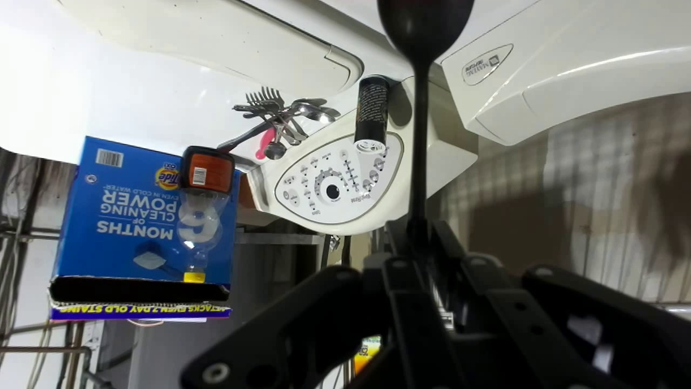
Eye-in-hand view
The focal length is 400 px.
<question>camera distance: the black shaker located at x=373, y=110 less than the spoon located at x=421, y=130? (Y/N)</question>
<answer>N</answer>
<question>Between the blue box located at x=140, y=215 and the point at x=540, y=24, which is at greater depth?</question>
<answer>The blue box located at x=140, y=215</answer>
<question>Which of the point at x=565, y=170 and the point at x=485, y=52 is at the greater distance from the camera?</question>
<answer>The point at x=565, y=170</answer>
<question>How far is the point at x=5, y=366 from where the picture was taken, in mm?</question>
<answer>Roughly 1679 millimeters</answer>
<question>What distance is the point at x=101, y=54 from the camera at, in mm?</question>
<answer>Roughly 473 millimeters</answer>
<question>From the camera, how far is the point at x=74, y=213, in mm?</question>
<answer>Roughly 674 millimeters</answer>
